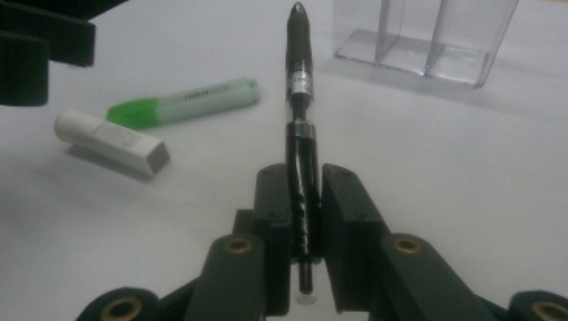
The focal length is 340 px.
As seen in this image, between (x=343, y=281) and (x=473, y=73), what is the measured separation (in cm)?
24.2

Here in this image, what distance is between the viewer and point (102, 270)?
178 millimetres

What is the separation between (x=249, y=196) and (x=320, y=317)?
82 mm

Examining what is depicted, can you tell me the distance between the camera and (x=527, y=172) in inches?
7.98

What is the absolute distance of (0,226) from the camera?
0.671 feet

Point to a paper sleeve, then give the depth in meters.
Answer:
(111, 142), 0.222 meters

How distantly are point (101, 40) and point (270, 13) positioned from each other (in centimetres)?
19.8

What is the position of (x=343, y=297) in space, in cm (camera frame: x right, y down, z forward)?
(1.4, 3.1, 7.6)

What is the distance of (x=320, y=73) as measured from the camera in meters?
0.295

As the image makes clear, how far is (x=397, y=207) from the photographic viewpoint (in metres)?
0.192

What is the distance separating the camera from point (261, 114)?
0.859ft

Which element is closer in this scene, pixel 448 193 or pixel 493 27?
pixel 448 193

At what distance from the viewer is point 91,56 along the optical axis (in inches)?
7.29

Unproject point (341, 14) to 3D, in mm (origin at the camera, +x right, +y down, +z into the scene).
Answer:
(48, -121, 282)

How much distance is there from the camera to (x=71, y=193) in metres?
0.219

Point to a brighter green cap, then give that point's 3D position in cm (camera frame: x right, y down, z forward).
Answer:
(133, 113), at (-11.6, -3.6, 25.6)

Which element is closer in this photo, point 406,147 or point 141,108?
point 406,147

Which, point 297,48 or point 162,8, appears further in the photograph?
point 162,8

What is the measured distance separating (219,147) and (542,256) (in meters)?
0.196
